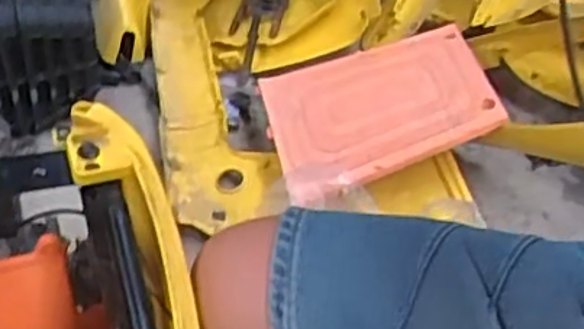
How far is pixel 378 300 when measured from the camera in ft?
1.70

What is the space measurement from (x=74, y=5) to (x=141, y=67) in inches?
7.52

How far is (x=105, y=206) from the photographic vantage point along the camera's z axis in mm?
608

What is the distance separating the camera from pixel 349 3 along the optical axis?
4.674 feet

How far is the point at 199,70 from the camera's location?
56.00 inches

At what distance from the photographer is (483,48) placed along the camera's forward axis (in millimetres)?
1329

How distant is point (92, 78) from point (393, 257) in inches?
39.72

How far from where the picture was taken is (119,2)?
1.47 meters

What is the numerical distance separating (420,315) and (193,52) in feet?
3.31

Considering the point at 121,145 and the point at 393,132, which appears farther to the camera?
the point at 393,132

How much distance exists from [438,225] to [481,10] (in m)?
0.86

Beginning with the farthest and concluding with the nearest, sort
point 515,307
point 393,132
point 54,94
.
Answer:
point 54,94 > point 393,132 > point 515,307

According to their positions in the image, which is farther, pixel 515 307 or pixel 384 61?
pixel 384 61

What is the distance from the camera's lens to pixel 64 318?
2.293 feet

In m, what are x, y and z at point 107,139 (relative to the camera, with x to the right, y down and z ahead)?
(-0.133, -0.018, 0.605)

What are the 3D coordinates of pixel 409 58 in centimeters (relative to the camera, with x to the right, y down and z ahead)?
(17.9, -16.1, 126.7)

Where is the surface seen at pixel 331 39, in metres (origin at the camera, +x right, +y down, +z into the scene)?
(0.068, -0.216, 1.439)

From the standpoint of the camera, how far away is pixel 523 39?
1.30 m

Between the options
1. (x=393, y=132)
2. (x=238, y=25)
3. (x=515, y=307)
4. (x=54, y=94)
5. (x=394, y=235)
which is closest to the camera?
(x=515, y=307)

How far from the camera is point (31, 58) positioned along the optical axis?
1.29 m

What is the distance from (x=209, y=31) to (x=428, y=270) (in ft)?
3.49

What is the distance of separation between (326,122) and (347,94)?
5.8cm

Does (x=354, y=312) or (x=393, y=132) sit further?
(x=393, y=132)
